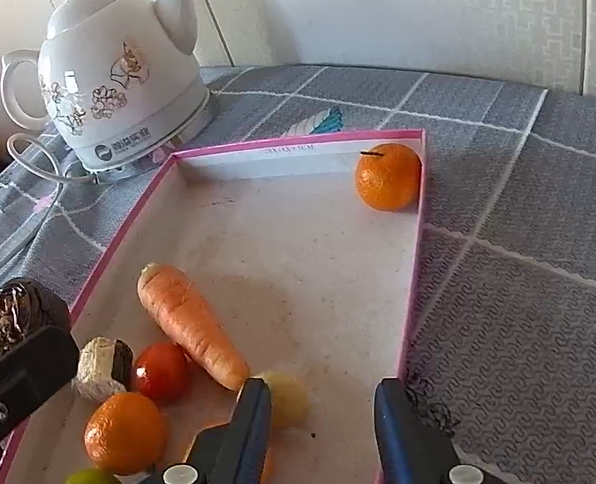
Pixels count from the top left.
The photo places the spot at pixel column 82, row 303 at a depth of 24.4 centimetres.
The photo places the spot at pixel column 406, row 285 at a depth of 21.5 centimetres.
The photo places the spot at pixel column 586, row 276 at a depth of 18.6 centimetres.
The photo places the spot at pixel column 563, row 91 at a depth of 28.9 centimetres.
